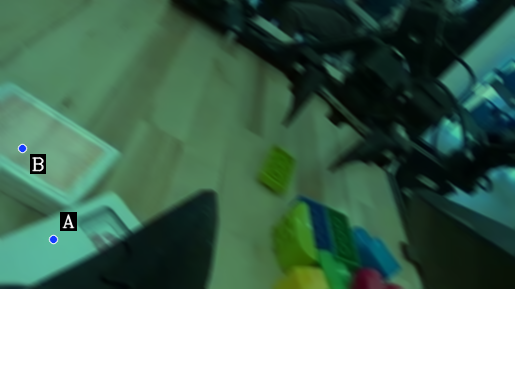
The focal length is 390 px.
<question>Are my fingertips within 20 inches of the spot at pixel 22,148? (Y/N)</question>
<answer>Y</answer>
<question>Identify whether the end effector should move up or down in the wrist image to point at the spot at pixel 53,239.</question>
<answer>Down</answer>
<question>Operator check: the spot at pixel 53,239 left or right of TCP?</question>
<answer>Left</answer>
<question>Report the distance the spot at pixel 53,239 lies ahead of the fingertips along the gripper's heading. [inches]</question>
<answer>3.5 inches</answer>
